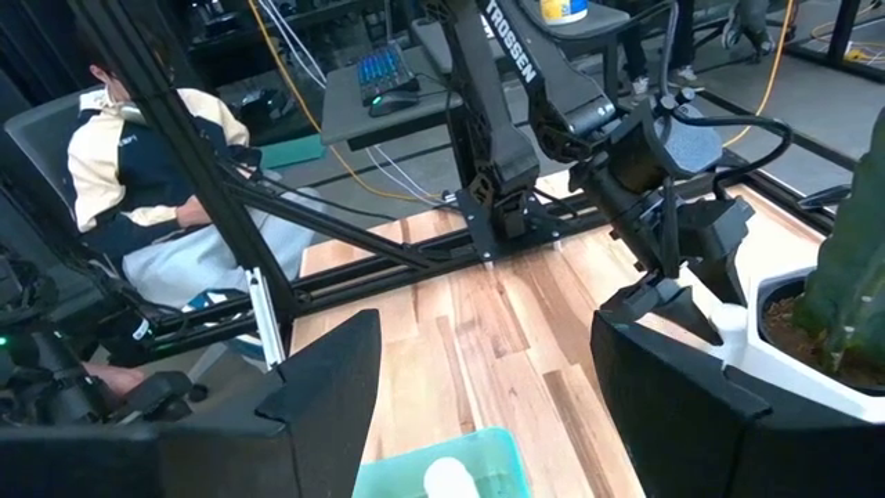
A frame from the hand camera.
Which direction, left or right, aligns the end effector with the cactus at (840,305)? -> That's right.
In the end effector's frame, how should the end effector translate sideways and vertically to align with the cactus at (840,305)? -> It's 25.4 centimetres right and 8.5 centimetres down.
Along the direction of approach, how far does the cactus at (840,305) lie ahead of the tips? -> It's 17.4 centimetres.
